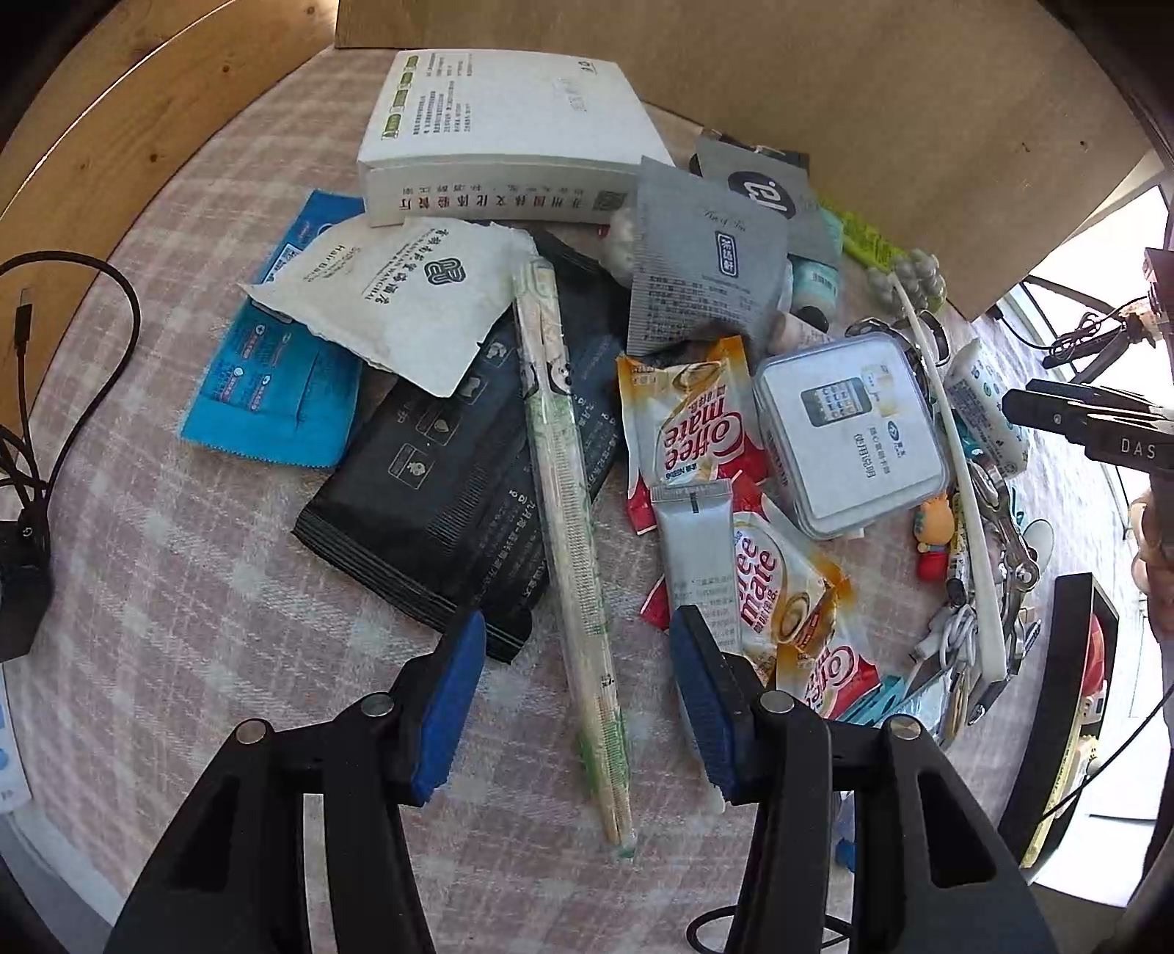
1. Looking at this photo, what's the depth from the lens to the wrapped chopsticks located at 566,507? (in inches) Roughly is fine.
5 inches
